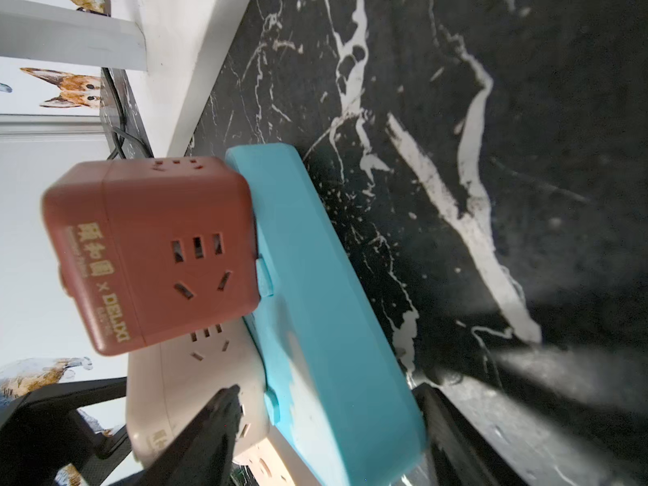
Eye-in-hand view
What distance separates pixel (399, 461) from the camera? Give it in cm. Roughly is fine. Depth: 8 centimetres.
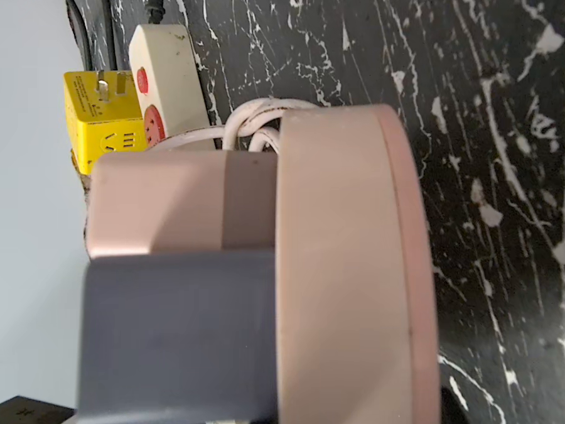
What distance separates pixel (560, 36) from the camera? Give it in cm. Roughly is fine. Depth: 9 centimetres.
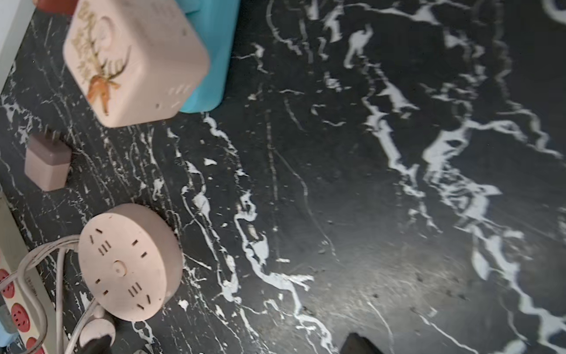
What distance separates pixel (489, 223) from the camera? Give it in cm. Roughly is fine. Depth: 20 centimetres.
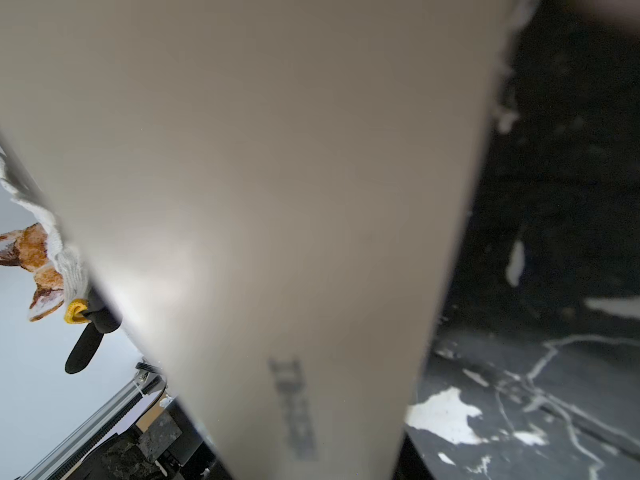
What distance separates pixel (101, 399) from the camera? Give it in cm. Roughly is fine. Depth: 57 centimetres.
